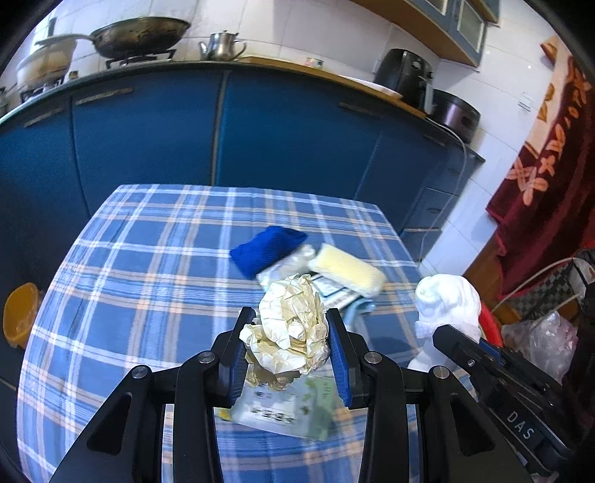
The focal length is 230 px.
<question>What's the z-distance of the flat packet at [290, 409] from the camera (cm)? A rough figure will do. Just the number.</question>
<answer>14</answer>
<question>What's the z-distance of the spot at pixel [160, 185] from the camera (cm)? A rough figure will do. Just the number.</question>
<answer>37</answer>
<question>What's the z-distance of the checked tablecloth at [141, 260] from the camera (cm)? A rough figure will do. Just the number.</question>
<answer>24</answer>
<question>What's the z-distance of the spot at pixel [434, 329] from the camera (cm)? A rough figure will do. Just the number.</question>
<answer>14</answer>
<question>What's the z-distance of the crumpled paper ball at [290, 334] from the camera (cm)? A rough figure will do. Just the number.</question>
<answer>9</answer>
<question>What's the z-distance of the spot at pixel [218, 165] from the camera (cm)? A rough figure will do. Just the number.</question>
<answer>52</answer>
<question>Estimate the camera's range to the spot at pixel [228, 364]. [cm] A rough figure will do. Just the number.</question>
<answer>7</answer>
